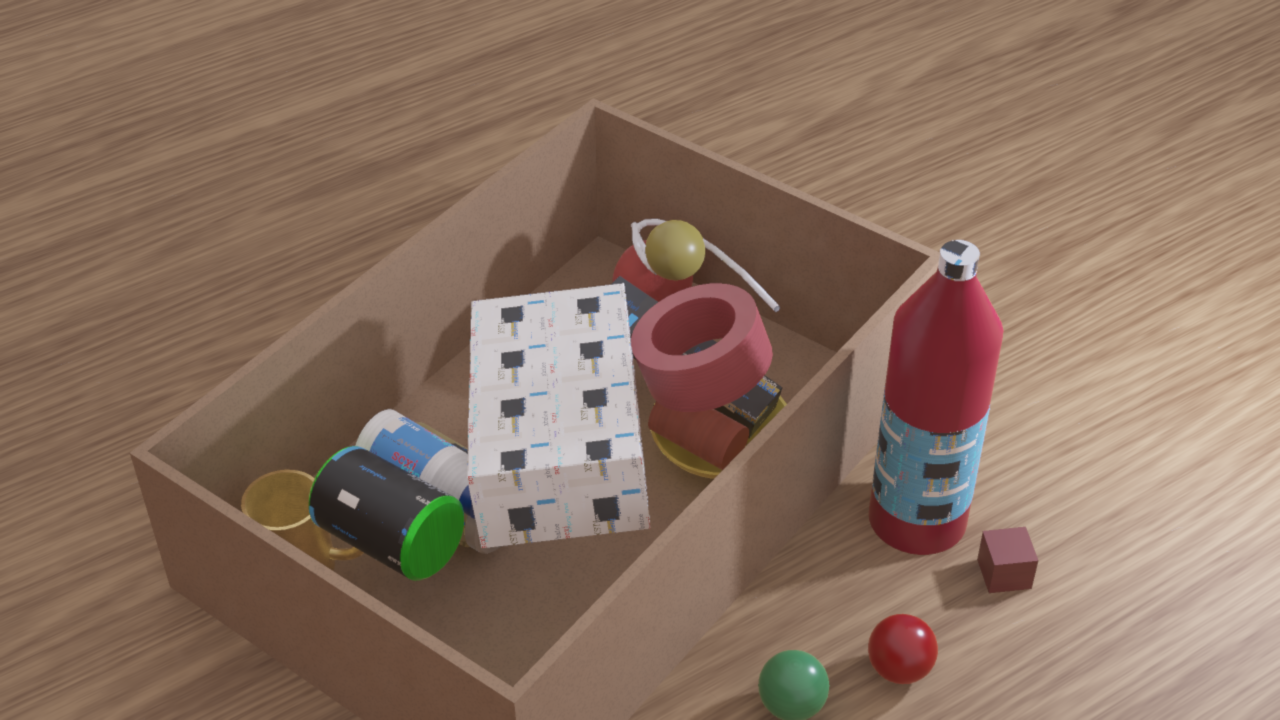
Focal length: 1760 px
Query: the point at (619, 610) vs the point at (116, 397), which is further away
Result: point at (116, 397)
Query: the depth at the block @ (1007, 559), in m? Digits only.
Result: 1.49
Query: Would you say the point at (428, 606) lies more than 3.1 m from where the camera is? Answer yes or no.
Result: No
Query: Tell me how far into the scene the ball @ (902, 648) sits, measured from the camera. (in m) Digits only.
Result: 1.41
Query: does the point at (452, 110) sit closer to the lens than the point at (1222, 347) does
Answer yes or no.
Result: No
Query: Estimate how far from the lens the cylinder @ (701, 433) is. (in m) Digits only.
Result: 1.56
